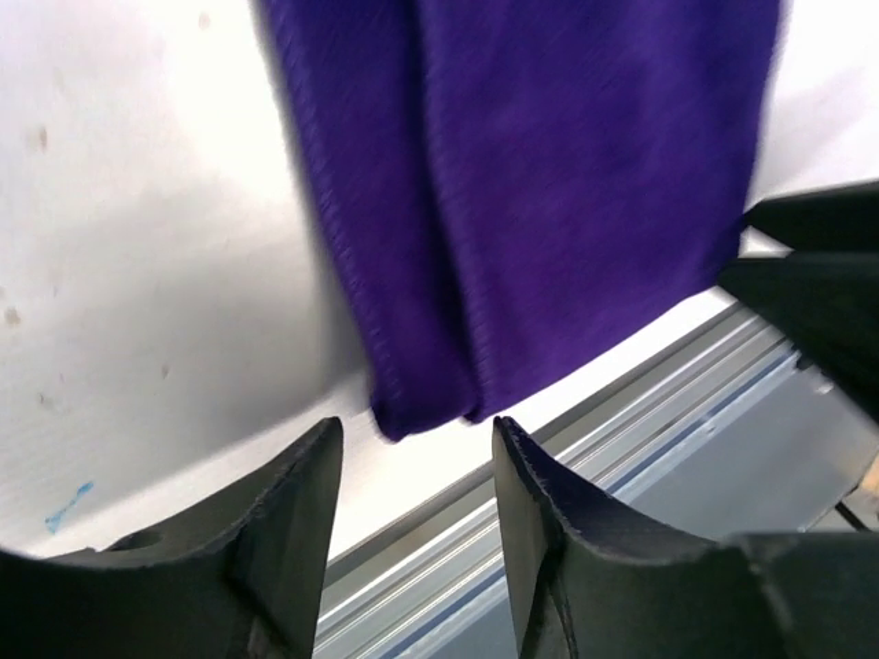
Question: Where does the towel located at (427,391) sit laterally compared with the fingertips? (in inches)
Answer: My estimate is 0.1 in to the right.

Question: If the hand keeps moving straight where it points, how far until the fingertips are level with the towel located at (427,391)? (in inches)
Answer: The towel located at (427,391) is 0.4 in ahead.

